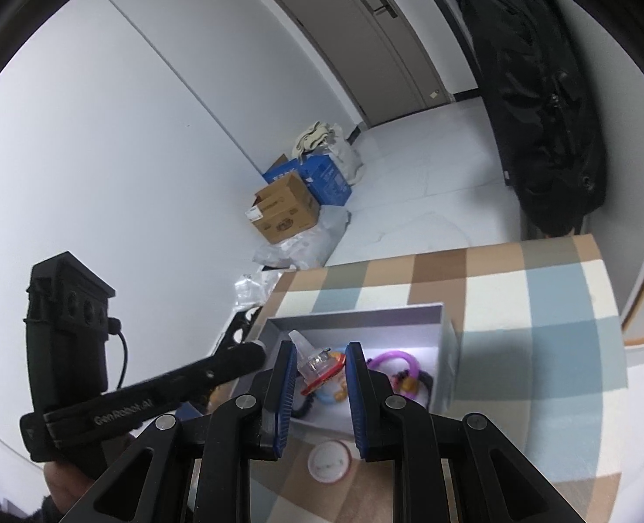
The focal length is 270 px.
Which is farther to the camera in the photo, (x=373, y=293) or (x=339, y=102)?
(x=339, y=102)

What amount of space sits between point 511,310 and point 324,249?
98.7 cm

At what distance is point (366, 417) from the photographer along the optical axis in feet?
0.229

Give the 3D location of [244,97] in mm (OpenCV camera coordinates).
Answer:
(-454, -978, 1333)

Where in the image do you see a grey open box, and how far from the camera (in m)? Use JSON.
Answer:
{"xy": [444, 339], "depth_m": 0.160}

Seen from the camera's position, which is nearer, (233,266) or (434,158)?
(233,266)

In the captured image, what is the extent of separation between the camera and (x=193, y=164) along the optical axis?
1.070 m

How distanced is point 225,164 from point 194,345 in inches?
33.60

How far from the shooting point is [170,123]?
96.9 cm

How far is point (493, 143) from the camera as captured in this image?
3.661 ft

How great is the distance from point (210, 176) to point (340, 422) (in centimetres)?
120.4

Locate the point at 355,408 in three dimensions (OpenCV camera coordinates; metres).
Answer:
(0.011, 0.048, 0.078)

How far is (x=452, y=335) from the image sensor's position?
182 millimetres

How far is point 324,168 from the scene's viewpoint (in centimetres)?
134.6

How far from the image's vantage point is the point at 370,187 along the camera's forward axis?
1461 millimetres

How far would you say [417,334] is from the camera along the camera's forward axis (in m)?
0.209

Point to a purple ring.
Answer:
(395, 361)

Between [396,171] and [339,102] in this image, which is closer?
[396,171]

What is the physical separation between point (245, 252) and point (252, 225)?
5.71 inches

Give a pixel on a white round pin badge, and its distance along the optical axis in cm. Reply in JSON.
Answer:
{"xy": [330, 461], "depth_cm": 18.3}
